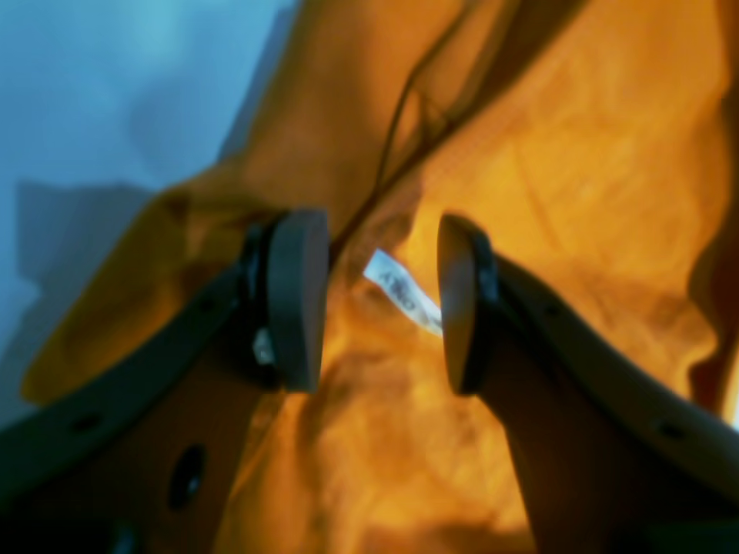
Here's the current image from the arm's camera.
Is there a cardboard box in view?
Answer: no
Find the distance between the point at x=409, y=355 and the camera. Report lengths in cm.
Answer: roughly 16.1 centimeters
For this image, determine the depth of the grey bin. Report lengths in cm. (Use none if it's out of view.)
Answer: none
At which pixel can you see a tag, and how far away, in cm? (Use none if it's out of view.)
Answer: x=400, y=292, 14.9 centimeters
